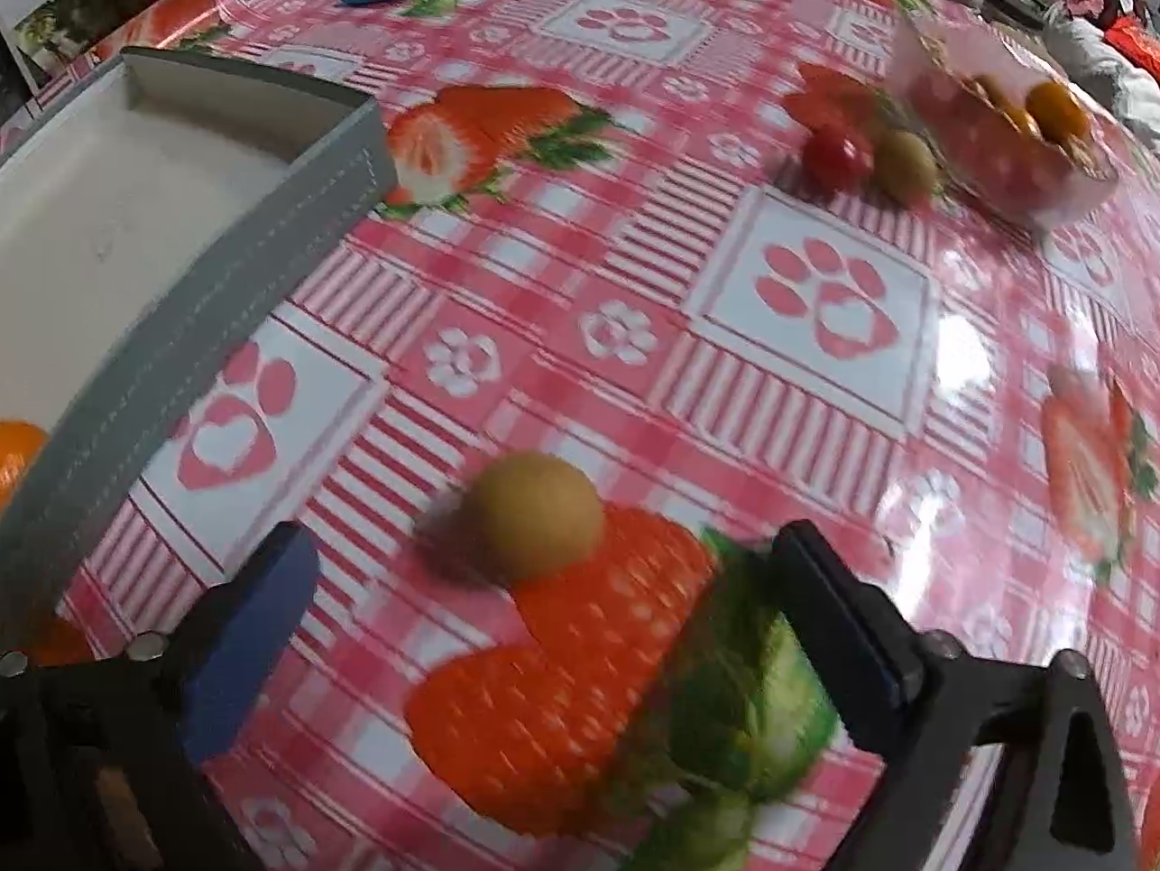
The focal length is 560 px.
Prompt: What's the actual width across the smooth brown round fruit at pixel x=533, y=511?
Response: 2.4 cm

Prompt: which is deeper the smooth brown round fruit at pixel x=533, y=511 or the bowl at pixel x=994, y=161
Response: The bowl

